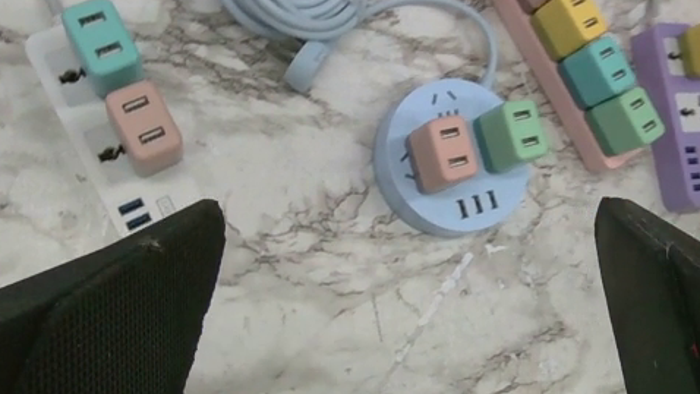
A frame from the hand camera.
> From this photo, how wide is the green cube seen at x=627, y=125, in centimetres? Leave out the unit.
4.8
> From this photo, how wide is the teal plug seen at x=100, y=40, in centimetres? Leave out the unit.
2.7
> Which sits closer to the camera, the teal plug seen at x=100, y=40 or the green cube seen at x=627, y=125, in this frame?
teal plug
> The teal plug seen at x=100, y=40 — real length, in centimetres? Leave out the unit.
4.6
